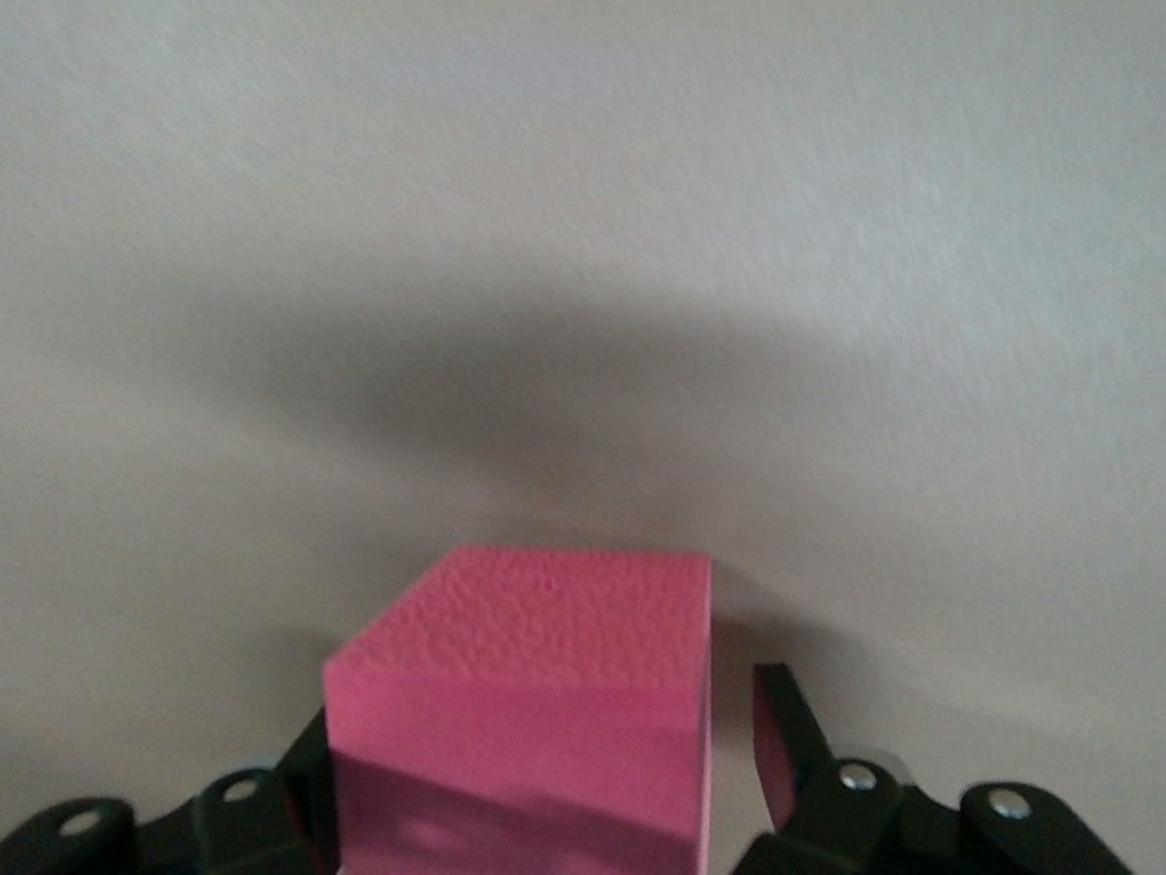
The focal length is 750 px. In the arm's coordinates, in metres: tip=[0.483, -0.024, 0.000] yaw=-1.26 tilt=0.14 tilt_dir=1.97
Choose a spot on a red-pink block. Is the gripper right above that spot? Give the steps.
Red-pink block: pixel (530, 704)
Going straight down, the gripper lands at: (572, 686)
Offset right in the picture ~ 0.004 m
Offset up in the picture ~ 0.024 m (measured parallel to the ground, though from here the point appears below the landing spot)
Picture right, in the arm's axes = (cos(yaw), sin(yaw)) = (cos(-1.26), sin(-1.26)) = (0.306, -0.952)
Picture up, in the arm's axes = (-sin(yaw), cos(yaw)) = (0.952, 0.306)
Move = offset right * picture right + offset up * picture up = 0.004 * (0.306, -0.952) + 0.024 * (0.952, 0.306) = (0.024, 0.004) m
Goal = tip + move = (0.483, -0.024) + (0.024, 0.004) = (0.507, -0.020) m
Length of the move = sqrt(0.024**2 + 0.004**2) = 0.024 m
Lined up (within 0.02 m)? 0.024 >= 0.02, so no
